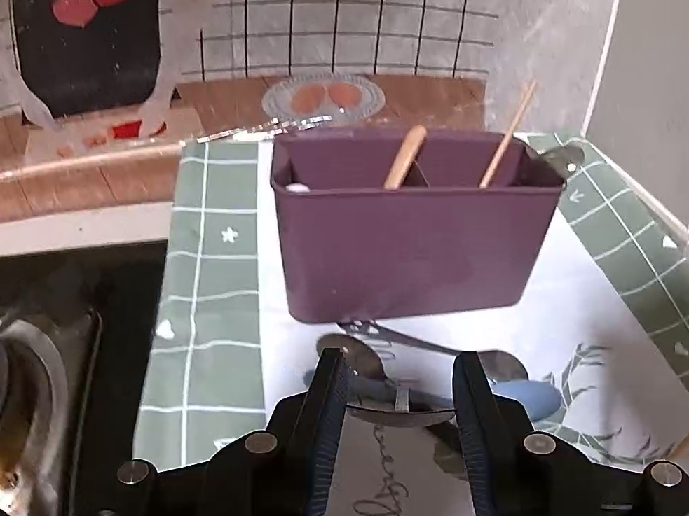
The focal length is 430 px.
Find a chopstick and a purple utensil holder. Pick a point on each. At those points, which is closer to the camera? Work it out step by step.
Chopstick: at (507, 138), depth: about 31.8 cm
Purple utensil holder: at (411, 243), depth: about 26.7 cm
Compare the depths: 26.7 < 31.8
Answer: purple utensil holder
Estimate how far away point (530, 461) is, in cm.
7.3
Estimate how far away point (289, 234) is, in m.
0.248
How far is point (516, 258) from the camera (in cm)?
29.7
